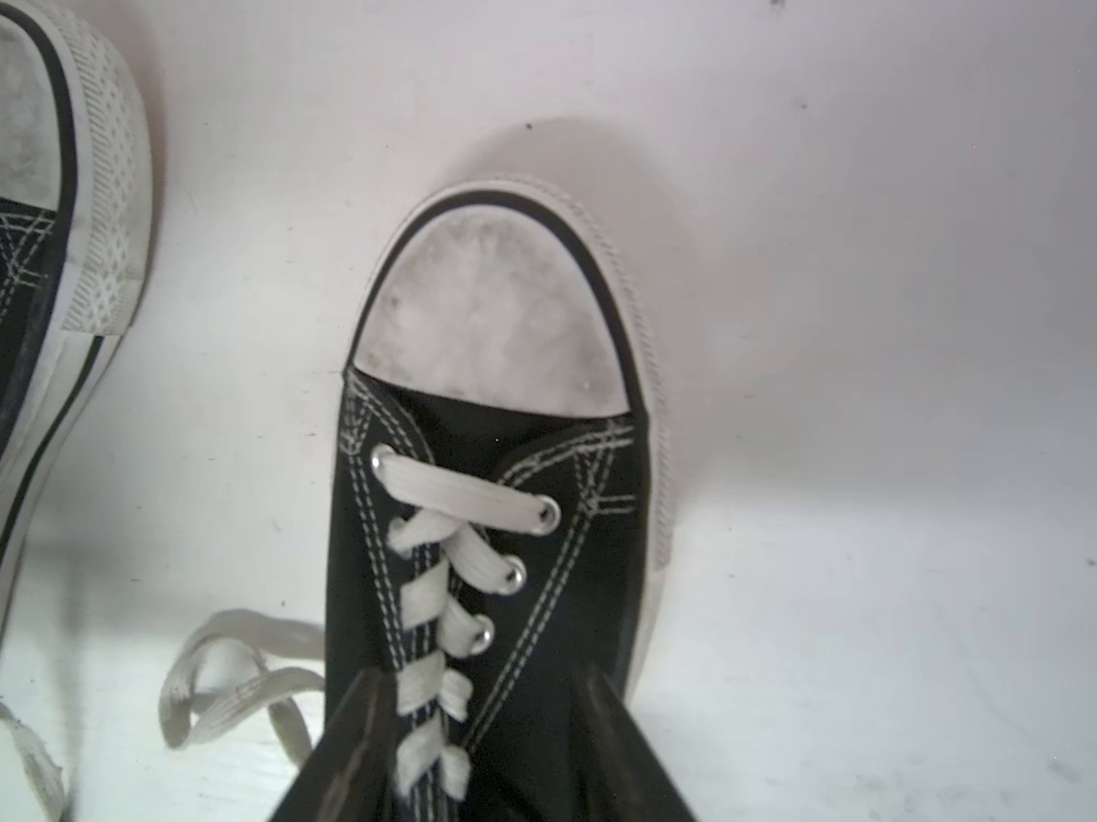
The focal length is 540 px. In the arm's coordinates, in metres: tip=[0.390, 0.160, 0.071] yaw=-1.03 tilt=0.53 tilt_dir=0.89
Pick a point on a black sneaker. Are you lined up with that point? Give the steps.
Black sneaker: at (500, 506)
Where the gripper would land: (493, 643)
Offset right in the picture ≈ 0.002 m
Offset up in the picture ≈ 0.028 m
Picture right, in the arm's axes = (cos(yaw), sin(yaw)) = (cos(-1.03), sin(-1.03)) = (0.515, -0.857)
Picture up, in the arm's axes = (-sin(yaw), cos(yaw)) = (0.857, 0.515)
Move = offset right · picture right + offset up · picture up = 0.002 · (0.515, -0.857) + 0.028 · (0.857, 0.515) = (0.025, 0.013) m
New position = tip + move = (0.390, 0.160) + (0.025, 0.013) = (0.415, 0.173) m
Distance to move = √(0.025² + 0.013²) = 0.028 m
Lined up (within 0.02 m)? 0.028 ≥ 0.02, so no
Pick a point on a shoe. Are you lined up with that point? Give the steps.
Shoe: at (1, 284)
Where the gripper would land: (493, 643)
Offset right in the picture ≈ -0.146 m
Offset up in the picture ≈ 0.079 m
Picture right, in the arm's axes = (cos(yaw), sin(yaw)) = (cos(-1.03), sin(-1.03)) = (0.515, -0.857)
Picture up, in the arm's axes = (-sin(yaw), cos(yaw)) = (0.857, 0.515)
Move = offset right · picture right + offset up · picture up = -0.146 · (0.515, -0.857) + 0.079 · (0.857, 0.515) = (-0.007, 0.166) m
New position = tip + move = (0.390, 0.160) + (-0.007, 0.166) = (0.383, 0.326) m
Distance to move = √((-0.007)² + 0.166²) = 0.166 m
Lined up (within 0.02 m)? 0.166 ≥ 0.02, so no
